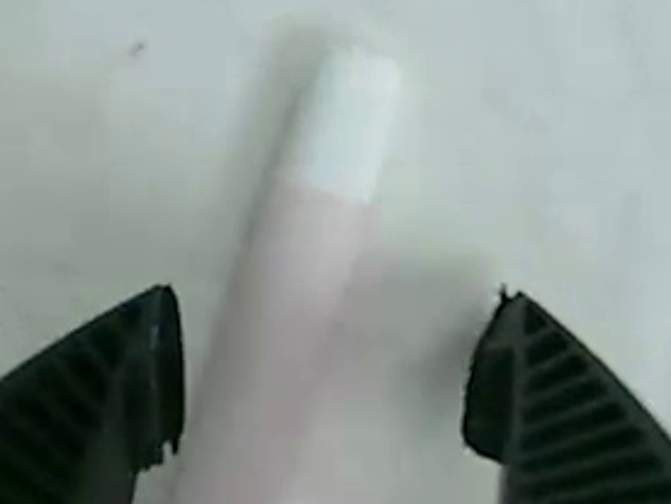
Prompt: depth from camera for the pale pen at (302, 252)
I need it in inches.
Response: 5.6 in

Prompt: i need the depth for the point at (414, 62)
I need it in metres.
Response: 0.140 m

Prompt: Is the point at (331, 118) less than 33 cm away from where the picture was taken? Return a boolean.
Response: true

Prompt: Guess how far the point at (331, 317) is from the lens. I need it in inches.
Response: 5.7 in

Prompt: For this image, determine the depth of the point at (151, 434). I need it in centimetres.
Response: 12.4 cm

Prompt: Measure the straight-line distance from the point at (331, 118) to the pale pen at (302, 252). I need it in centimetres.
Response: 1.8 cm

